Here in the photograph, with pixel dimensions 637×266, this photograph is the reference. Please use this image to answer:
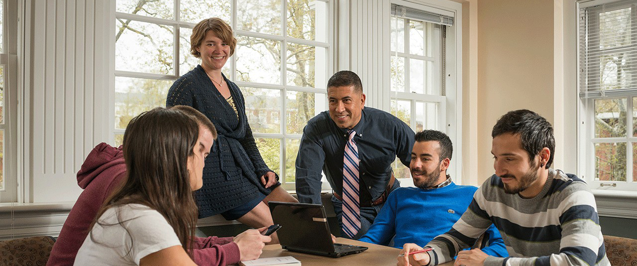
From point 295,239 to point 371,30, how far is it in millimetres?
2320

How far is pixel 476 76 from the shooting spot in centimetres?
460

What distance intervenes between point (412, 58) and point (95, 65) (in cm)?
246

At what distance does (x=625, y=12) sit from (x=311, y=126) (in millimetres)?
2418

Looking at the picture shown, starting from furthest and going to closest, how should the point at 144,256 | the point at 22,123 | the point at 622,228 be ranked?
the point at 622,228 > the point at 22,123 > the point at 144,256

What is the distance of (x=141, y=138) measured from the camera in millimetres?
1296

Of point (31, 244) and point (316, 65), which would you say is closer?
point (31, 244)

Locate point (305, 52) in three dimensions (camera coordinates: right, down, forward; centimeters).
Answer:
(-9, -56, 383)

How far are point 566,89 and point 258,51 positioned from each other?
2.30 meters

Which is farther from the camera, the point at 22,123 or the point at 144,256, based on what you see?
the point at 22,123

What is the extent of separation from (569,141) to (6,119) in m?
3.66

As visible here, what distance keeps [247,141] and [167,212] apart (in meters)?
1.73

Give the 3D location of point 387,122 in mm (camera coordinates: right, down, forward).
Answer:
(411, -63, 3260)

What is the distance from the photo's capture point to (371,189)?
3.17 m

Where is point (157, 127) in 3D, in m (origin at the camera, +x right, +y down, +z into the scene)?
(-0.38, -0.01, 1.30)

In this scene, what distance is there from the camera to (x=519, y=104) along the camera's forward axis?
4246 mm

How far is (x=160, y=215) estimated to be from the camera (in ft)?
4.13

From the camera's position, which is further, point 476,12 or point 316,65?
point 476,12

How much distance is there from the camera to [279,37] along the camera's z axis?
3633mm

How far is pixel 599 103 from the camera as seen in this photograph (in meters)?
4.01

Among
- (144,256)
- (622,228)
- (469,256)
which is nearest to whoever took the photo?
(144,256)

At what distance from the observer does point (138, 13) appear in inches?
124

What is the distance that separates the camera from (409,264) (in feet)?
5.74
